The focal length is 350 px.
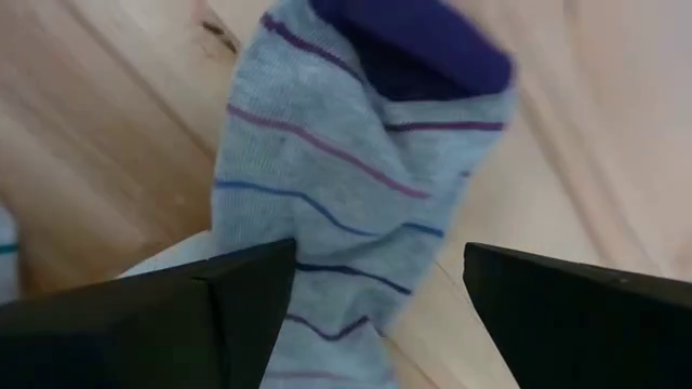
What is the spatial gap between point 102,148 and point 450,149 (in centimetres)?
10.3

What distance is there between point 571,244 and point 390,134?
0.249ft

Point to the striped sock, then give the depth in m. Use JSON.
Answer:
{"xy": [325, 184], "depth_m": 0.103}

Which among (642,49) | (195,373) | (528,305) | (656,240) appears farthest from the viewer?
(656,240)

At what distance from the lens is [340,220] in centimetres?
10.6

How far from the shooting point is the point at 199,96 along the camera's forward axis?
100mm

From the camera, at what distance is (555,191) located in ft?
0.375

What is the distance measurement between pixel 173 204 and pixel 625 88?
0.143m

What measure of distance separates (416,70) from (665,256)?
11.3 centimetres

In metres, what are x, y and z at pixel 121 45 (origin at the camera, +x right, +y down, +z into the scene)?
(-0.062, -0.041, 0.095)

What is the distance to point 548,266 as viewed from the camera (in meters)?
0.073

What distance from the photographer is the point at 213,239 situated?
10.6 cm

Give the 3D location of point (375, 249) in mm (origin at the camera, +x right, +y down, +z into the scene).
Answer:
(9, 16, 112)

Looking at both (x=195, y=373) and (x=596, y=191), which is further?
(x=596, y=191)

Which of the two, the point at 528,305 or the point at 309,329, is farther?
the point at 309,329

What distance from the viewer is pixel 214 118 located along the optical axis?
0.335ft

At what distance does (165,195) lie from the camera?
109 millimetres

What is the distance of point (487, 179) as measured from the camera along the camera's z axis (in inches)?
4.41
